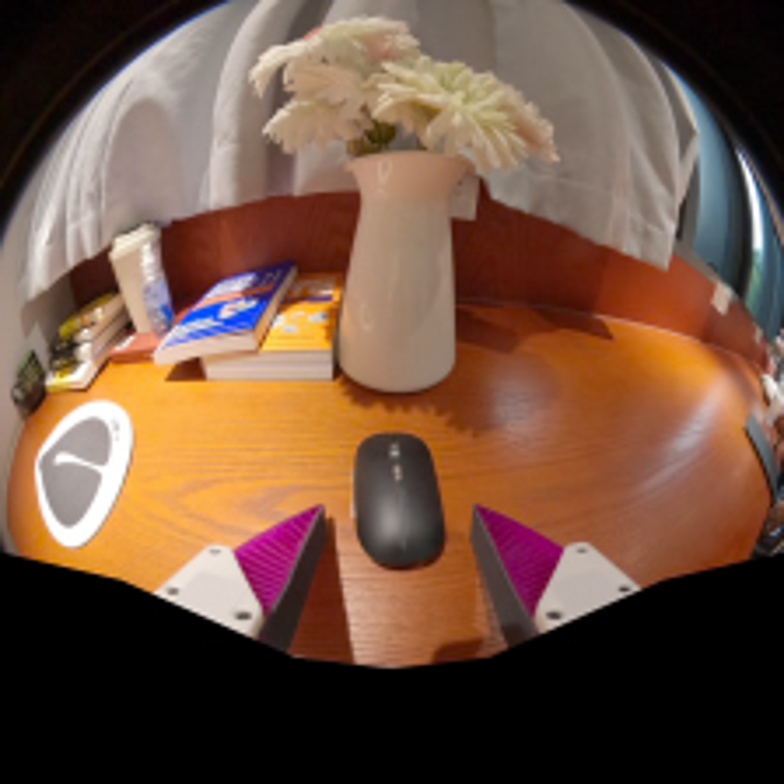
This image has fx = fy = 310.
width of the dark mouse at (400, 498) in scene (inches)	2.1
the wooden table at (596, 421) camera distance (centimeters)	28.4
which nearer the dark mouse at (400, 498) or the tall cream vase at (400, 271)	dark mouse
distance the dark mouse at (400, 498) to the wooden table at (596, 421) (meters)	0.245
